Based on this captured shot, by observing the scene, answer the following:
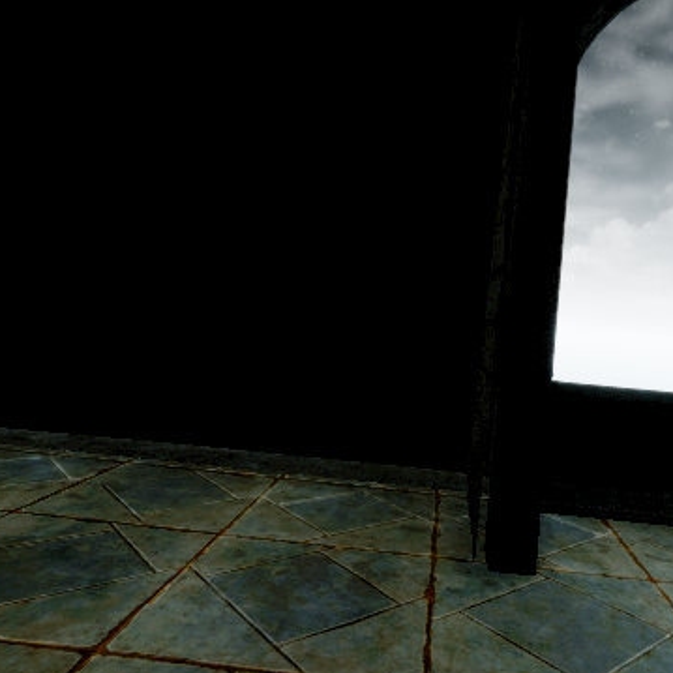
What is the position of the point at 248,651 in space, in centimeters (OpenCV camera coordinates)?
(-30, 119, 243)

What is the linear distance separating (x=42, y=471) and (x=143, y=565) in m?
1.87

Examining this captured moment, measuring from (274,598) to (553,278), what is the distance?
208cm

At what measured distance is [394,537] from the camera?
3.66m

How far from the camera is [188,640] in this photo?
2505mm

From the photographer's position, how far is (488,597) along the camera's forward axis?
2915mm

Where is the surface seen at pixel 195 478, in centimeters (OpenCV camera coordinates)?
(-97, 103, 466)

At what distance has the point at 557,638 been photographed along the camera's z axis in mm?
2548

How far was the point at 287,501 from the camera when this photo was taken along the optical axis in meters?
4.24

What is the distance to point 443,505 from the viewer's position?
4.31m

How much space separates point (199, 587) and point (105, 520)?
3.49ft

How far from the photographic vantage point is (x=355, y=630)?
2.59m

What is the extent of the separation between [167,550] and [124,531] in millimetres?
373

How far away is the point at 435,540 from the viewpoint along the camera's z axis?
362cm

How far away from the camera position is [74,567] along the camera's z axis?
10.3 feet

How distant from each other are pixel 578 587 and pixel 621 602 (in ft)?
0.73

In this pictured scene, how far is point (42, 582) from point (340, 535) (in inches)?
58.7

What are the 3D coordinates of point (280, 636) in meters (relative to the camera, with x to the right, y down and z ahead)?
(-0.19, 1.19, 2.54)
